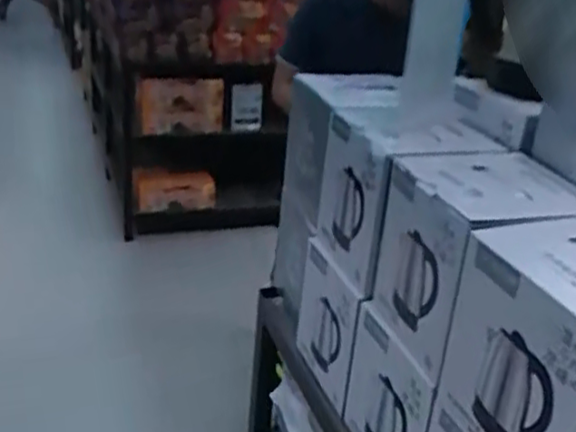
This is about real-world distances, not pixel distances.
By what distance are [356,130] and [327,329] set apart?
300 mm

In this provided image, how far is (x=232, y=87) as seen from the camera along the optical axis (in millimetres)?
2800

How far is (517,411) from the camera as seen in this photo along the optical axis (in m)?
0.612

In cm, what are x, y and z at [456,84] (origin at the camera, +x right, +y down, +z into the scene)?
(25.1, -19.5, 101.9)

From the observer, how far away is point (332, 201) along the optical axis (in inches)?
39.33

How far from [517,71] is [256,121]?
188.4 cm

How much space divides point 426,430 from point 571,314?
0.305m

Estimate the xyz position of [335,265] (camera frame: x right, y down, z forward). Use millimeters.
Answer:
(68, 71, 985)

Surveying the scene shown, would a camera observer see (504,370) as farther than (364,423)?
No

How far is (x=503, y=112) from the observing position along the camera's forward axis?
0.911m

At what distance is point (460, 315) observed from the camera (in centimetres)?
69.7

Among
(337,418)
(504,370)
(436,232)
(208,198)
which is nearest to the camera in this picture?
(504,370)

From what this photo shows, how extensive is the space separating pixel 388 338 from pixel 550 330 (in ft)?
1.024

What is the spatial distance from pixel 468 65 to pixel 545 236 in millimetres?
431

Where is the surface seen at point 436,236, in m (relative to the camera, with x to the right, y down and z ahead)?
(0.158, 0.022, 0.727)

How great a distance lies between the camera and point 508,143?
35.10 inches

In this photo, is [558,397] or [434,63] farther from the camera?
[434,63]

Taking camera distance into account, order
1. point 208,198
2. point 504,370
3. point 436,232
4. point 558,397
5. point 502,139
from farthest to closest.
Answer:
1. point 208,198
2. point 502,139
3. point 436,232
4. point 504,370
5. point 558,397

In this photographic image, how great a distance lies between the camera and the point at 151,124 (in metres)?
2.545

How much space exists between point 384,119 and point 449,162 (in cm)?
16.1

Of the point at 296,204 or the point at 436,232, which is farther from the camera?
the point at 296,204

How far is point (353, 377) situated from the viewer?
960 millimetres

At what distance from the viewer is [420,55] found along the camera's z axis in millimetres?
929
